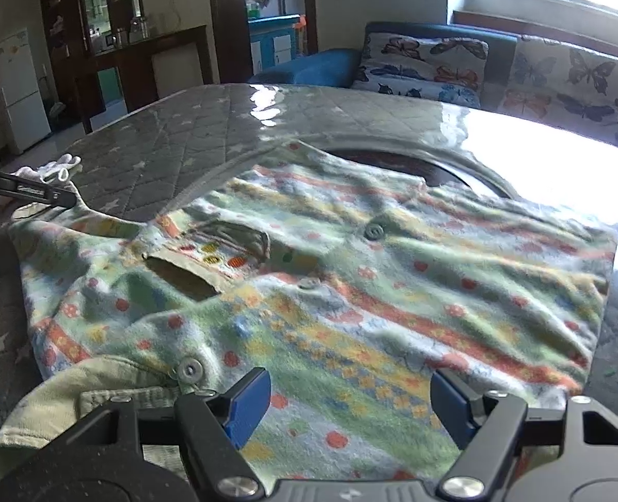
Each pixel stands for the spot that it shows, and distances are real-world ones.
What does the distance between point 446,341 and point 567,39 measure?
7.049 feet

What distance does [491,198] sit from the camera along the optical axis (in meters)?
0.303

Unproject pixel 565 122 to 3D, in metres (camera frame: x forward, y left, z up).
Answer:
(1.303, -1.068, 0.581)

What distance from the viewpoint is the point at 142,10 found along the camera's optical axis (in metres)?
2.540

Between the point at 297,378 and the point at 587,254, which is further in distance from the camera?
the point at 587,254

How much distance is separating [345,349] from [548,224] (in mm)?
195

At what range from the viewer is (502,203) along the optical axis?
295 mm

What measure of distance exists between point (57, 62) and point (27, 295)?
4930 millimetres

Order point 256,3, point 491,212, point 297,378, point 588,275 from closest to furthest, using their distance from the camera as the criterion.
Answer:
point 297,378 → point 588,275 → point 491,212 → point 256,3

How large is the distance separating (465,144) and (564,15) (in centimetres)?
222.1

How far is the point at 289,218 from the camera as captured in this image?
0.307m

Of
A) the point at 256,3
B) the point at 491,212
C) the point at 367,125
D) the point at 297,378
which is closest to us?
the point at 297,378

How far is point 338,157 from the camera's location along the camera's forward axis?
39.4cm

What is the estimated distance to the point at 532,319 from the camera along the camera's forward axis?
0.613 feet

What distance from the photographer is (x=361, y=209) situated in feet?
1.007

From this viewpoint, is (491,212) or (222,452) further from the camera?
(491,212)

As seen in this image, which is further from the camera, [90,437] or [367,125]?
[367,125]

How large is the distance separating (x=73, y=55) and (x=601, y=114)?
4.949 metres

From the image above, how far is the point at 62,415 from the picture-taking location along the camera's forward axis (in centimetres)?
15.2

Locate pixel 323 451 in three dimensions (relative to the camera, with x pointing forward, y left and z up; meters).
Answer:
(0.148, -0.005, -0.085)

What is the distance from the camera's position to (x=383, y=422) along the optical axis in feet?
0.510

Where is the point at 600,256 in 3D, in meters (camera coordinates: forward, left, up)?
(0.216, -0.206, 0.001)

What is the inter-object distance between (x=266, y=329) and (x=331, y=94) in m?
0.514
